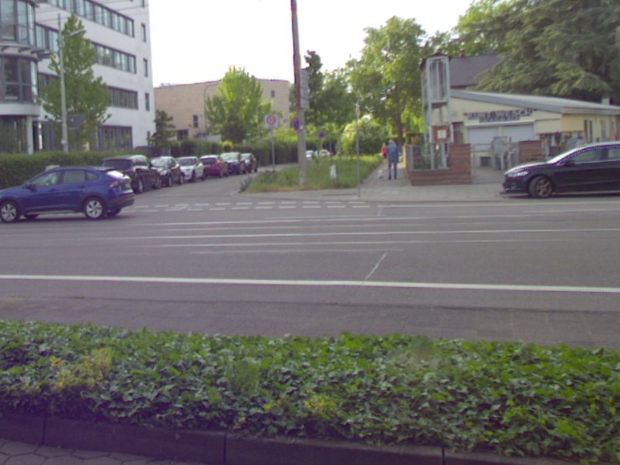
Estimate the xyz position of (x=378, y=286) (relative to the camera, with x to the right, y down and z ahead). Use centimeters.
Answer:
(80, 64, 1055)

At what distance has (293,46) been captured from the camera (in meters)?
30.7

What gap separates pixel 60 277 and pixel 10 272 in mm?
1189

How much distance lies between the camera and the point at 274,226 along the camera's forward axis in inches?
726

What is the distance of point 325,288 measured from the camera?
1045 cm

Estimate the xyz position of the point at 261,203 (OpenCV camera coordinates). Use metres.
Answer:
(-1.70, -0.96, 27.22)

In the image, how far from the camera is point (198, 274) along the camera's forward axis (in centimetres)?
1167

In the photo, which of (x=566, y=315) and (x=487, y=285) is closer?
(x=566, y=315)

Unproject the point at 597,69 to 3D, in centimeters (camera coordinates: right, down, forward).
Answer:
(2661, -1533, 8297)

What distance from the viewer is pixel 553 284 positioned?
10.5m

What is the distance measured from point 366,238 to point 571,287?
551 cm

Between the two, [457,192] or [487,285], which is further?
[457,192]

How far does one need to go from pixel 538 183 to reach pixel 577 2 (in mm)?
63791

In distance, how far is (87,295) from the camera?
10.2 meters

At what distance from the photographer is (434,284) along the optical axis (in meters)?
10.7

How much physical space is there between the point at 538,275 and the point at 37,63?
36.6 m

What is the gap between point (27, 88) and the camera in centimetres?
4052

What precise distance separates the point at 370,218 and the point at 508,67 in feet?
209

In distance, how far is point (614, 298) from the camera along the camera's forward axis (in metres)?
9.68

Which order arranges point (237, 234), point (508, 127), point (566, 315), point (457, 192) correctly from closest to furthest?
point (566, 315), point (237, 234), point (457, 192), point (508, 127)

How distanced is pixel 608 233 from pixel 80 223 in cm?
1294

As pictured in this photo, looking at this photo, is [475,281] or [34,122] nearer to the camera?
[475,281]

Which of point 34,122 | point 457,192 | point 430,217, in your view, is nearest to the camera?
point 430,217
